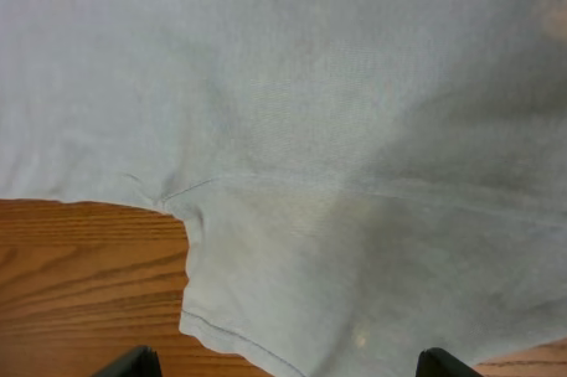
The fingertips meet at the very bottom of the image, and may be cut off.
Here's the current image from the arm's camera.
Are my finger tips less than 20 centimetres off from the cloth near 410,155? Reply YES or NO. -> YES
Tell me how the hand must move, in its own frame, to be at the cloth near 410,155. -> right 4.8 centimetres; up 2.9 centimetres; forward 8.3 centimetres
